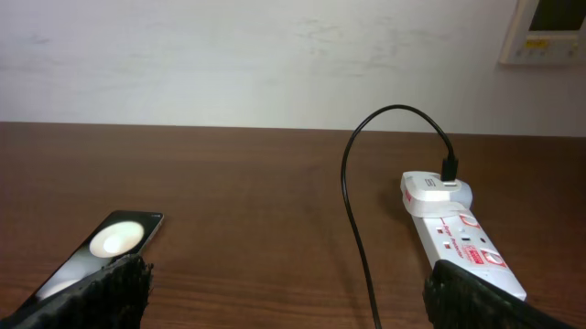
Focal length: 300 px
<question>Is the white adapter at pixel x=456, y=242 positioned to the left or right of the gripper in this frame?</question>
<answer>Right.</answer>
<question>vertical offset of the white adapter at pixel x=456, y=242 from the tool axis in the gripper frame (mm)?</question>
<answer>130 mm down.</answer>
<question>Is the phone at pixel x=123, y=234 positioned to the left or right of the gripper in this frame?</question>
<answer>Left.</answer>
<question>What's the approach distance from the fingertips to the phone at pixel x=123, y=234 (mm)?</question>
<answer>202 mm.</answer>
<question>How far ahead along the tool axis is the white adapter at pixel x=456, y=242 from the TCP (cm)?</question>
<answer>17.3 cm.</answer>
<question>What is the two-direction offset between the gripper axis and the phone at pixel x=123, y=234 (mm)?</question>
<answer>194 mm left, 144 mm down.</answer>
